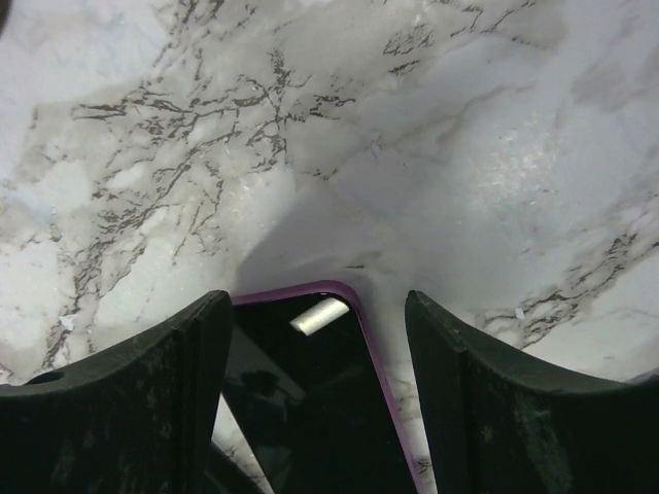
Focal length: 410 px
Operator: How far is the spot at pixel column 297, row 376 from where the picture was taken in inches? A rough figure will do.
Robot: 6 inches
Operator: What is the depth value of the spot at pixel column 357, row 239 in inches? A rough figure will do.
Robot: 6 inches
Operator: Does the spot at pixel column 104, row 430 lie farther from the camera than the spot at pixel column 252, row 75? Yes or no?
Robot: no
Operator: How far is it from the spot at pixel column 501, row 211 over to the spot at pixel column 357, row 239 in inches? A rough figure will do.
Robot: 2 inches
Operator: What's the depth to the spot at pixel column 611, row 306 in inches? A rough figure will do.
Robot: 6 inches
